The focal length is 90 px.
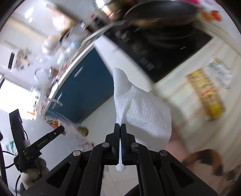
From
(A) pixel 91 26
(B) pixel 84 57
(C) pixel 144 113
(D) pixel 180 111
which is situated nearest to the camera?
(C) pixel 144 113

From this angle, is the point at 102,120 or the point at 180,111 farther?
the point at 102,120

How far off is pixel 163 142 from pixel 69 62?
1.03m

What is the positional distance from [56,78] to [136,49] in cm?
113.0

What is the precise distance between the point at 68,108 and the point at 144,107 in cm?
129.3

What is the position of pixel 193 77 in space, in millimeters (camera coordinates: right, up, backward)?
(209, 71, -193)

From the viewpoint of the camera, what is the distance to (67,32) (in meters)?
0.56

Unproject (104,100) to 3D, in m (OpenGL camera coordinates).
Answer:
(-0.231, 0.026, -1.403)

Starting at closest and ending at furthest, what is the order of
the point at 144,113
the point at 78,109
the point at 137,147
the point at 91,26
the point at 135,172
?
the point at 137,147
the point at 144,113
the point at 91,26
the point at 135,172
the point at 78,109

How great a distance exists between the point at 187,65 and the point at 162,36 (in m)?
0.13

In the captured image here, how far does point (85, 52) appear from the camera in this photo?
71.9 cm

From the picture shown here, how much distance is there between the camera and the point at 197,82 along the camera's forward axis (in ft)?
0.61

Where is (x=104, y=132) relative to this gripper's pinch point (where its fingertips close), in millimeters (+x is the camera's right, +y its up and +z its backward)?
(-231, -406, -1151)

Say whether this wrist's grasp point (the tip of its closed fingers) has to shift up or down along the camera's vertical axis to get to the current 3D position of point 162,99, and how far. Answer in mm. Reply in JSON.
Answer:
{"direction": "up", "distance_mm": 44}

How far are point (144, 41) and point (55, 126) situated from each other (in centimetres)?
47.4

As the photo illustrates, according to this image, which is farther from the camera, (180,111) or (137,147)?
(180,111)

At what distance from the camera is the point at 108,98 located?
1.40 meters

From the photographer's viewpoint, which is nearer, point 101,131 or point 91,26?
point 91,26

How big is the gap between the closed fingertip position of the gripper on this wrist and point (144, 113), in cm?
4.2

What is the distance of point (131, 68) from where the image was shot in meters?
0.34

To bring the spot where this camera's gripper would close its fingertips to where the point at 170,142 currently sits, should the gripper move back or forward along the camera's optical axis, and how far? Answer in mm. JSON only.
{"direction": "forward", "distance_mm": 65}

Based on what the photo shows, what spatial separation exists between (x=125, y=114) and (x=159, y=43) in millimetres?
339

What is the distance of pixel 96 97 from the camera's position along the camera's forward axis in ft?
4.17

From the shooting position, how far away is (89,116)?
1.55 m

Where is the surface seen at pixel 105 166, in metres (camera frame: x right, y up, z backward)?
(-0.193, -0.894, -1.049)

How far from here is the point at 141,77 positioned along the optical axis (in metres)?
0.30

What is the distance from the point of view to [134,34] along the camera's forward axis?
411mm
